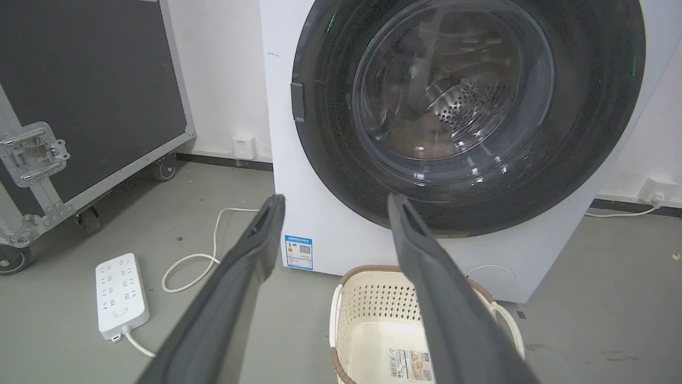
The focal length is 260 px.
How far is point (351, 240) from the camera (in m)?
0.607
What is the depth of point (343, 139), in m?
0.472
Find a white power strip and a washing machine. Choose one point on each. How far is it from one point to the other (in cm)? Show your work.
White power strip: at (121, 300), depth ≈ 60.2 cm
Washing machine: at (460, 103), depth ≈ 44.9 cm
Offset across the image ≈ 84.2 cm
Depth offset = 60.2 - 44.9 = 15.3 cm
Total distance = sqrt(offset across the image^2 + depth offset^2) = sqrt(84.2^2 + 15.3^2) = 85.6 cm
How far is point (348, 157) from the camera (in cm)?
48.3
